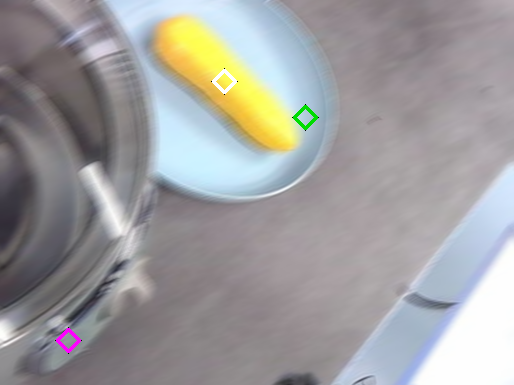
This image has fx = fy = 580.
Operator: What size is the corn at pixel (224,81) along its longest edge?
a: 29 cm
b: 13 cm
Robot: b
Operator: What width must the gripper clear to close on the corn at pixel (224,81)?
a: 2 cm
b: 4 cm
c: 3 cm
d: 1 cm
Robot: b
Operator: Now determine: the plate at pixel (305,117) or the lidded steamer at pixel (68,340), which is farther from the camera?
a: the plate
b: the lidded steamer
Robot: a
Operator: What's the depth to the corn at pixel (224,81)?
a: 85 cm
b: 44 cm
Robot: b
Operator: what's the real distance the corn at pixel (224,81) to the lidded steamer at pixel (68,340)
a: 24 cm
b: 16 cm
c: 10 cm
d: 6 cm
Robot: a
